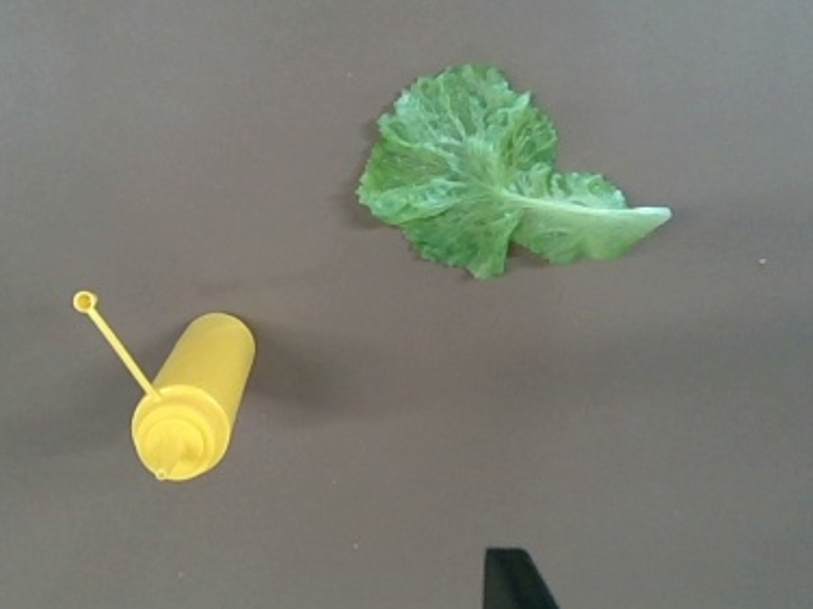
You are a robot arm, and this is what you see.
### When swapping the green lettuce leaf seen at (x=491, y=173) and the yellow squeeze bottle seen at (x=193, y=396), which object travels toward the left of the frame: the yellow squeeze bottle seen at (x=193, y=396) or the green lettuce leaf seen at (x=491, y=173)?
The green lettuce leaf

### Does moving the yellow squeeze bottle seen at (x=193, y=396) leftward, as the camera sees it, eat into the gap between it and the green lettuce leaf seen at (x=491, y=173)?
No

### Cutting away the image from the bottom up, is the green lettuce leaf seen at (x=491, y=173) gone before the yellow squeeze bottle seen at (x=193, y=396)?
No

